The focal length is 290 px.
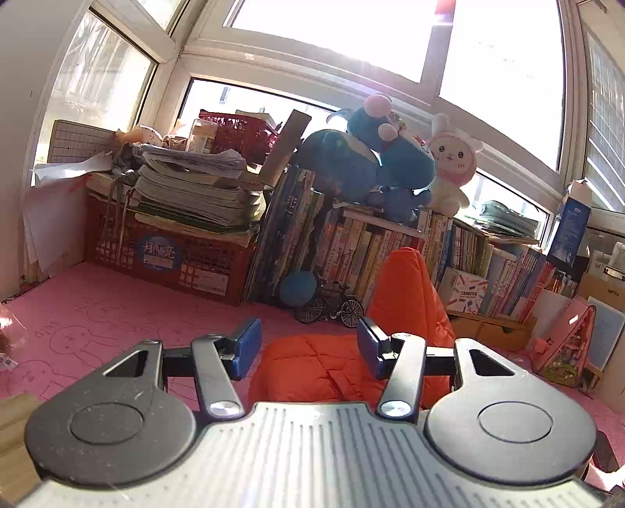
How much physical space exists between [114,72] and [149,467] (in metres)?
0.702

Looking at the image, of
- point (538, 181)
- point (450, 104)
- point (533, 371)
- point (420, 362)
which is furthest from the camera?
point (538, 181)

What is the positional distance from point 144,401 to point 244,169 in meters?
0.487

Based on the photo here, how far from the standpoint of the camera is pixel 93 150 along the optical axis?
0.450 meters

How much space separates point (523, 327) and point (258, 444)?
36.10 inches

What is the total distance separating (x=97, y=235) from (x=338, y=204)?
499 mm

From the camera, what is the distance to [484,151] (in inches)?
29.23

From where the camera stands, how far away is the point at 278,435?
2.00 inches

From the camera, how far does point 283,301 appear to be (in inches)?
22.02

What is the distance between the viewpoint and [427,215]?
656 mm

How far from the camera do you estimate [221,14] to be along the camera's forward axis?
0.569 metres

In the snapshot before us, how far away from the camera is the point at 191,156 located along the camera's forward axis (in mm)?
443

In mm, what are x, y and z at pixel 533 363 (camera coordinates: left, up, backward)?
(-611, -305, -588)

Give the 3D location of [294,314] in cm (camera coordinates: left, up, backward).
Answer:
(3.5, -12.5, -58.3)

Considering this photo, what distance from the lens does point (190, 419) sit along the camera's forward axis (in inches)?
2.15

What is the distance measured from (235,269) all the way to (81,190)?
357 mm

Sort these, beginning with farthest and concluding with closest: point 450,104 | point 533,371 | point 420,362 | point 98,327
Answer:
1. point 450,104
2. point 533,371
3. point 98,327
4. point 420,362

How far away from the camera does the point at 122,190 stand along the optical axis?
45.1 centimetres

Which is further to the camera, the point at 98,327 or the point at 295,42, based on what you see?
the point at 295,42

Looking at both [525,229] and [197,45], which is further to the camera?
[525,229]

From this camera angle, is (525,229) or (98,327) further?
(525,229)

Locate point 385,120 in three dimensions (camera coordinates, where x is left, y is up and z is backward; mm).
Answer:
(-150, 268, -535)

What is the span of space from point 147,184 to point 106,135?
0.205 m
